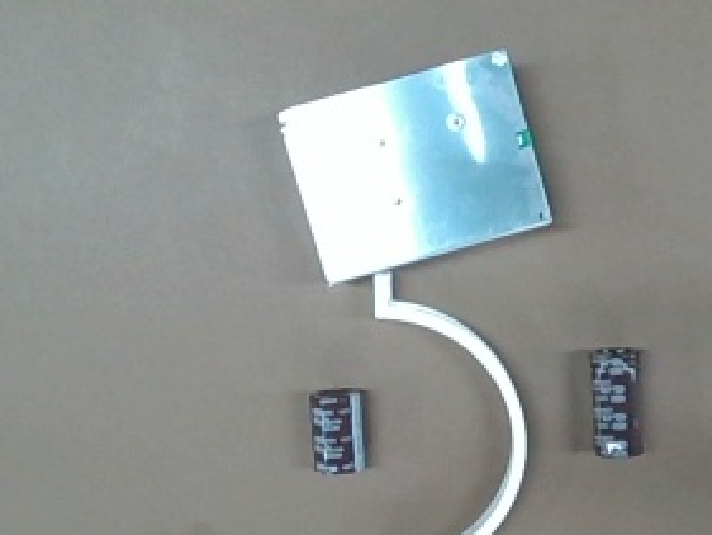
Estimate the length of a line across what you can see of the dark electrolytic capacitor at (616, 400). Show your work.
Actual size ≈ 6.4 cm
Opposite edges: (615, 348), (618, 457)
Size in pixels = √((618 - 615)² + (457 - 348)²) = 109 px
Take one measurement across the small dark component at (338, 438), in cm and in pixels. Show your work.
Actual size ≈ 4.7 cm
Opposite edges: (336, 391), (340, 472)
Size in pixels = √((340 - 336)² + (472 - 391)²) = 81 px
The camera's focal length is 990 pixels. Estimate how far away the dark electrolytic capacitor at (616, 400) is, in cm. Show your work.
Distance = focal length × actual size / size in pixels = 990 × 6.4 / 109 = 58.1 cm
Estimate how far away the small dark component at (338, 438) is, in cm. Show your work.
Distance = focal length × actual size / size in pixels = 990 × 4.7 / 81 = 57.4 cm
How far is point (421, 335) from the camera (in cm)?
59.1
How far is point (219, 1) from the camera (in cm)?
56.6
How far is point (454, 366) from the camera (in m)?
0.59
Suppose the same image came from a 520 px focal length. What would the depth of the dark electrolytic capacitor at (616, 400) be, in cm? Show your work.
Distance = focal length × actual size / size in pixels = 520 × 6.4 / 109 = 30.5 cm
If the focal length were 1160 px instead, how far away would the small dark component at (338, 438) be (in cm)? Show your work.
Distance = focal length × actual size / size in pixels = 1160 × 4.7 / 81 = 67.3 cm
